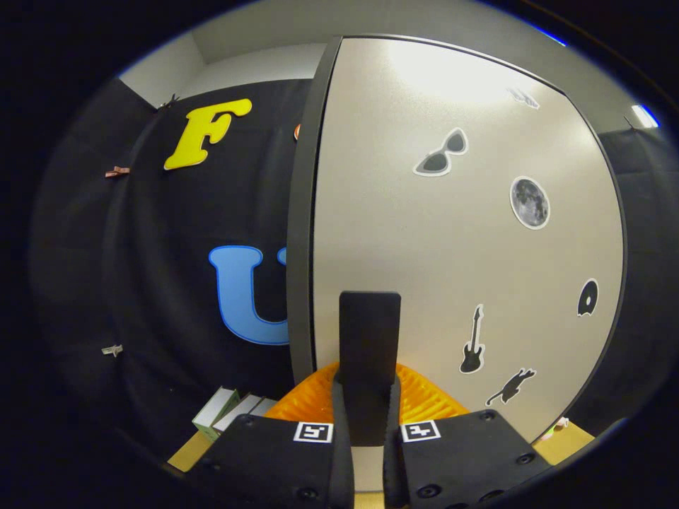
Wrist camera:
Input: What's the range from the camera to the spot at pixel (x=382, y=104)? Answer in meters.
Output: 0.136 meters or so.
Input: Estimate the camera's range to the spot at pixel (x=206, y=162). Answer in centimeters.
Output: Depth: 57.4 centimeters.
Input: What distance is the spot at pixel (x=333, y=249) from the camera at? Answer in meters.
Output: Around 0.139 meters.
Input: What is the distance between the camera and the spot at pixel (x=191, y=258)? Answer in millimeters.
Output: Its depth is about 585 millimeters.
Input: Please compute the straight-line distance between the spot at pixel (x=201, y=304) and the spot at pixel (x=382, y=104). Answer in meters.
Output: roughly 0.697 meters
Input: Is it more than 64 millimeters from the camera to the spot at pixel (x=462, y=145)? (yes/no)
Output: Yes
